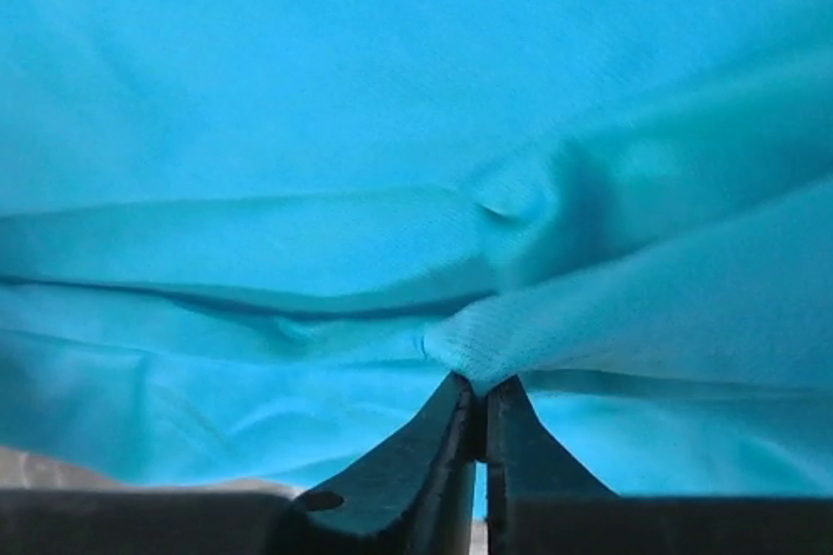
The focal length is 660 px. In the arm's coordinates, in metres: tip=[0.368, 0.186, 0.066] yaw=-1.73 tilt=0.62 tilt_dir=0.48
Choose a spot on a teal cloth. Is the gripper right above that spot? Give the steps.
Teal cloth: pixel (480, 386)
Where the gripper would land: (542, 319)
Error right in the image ≈ 0.009 m, ignoring height (the point only appears left of the landing spot because of the viewpoint)
Error up in the image ≈ 0.009 m, ignoring height (the point only appears below the landing spot because of the viewpoint)
Image right, in the arm's axes = (cos(yaw), sin(yaw)) = (cos(-1.73), sin(-1.73)) = (-0.159, -0.987)
Image up, in the arm's axes = (-sin(yaw), cos(yaw)) = (0.987, -0.159)
Move = error right × image right + error up × image up = 0.009 × (-0.159, -0.987) + 0.009 × (0.987, -0.159) = (0.007, -0.010) m
Goal = tip + move = (0.368, 0.186) + (0.007, -0.010) = (0.375, 0.176) m
Distance to move = √(0.007² + (-0.010)²) = 0.012 m
Lined up (within 0.02 m)? 0.012 < 0.02, so yes
